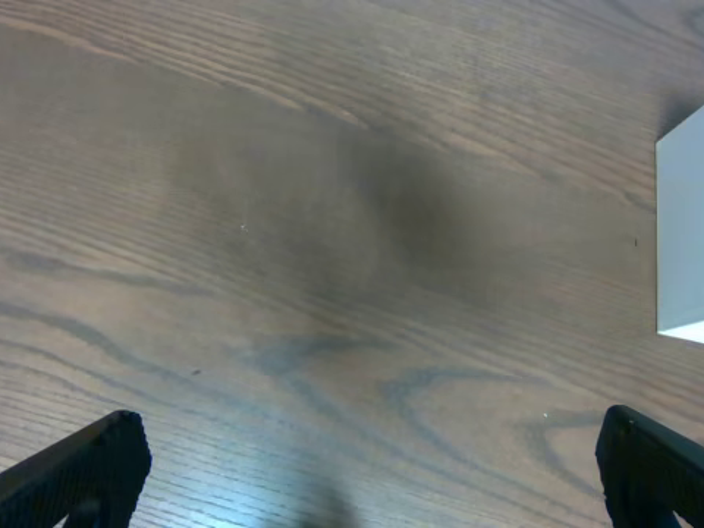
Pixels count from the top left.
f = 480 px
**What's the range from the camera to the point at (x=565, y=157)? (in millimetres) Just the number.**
433

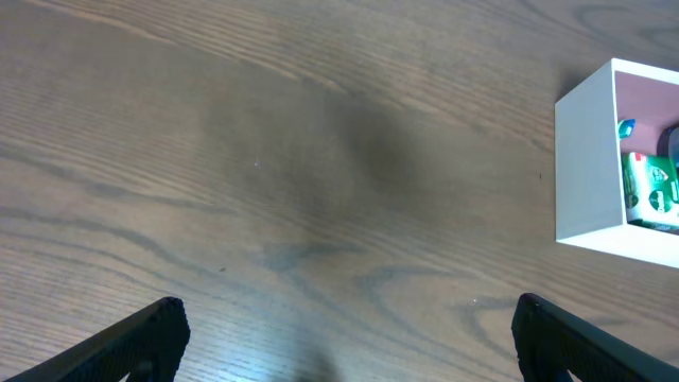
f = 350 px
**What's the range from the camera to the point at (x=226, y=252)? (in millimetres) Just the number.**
352

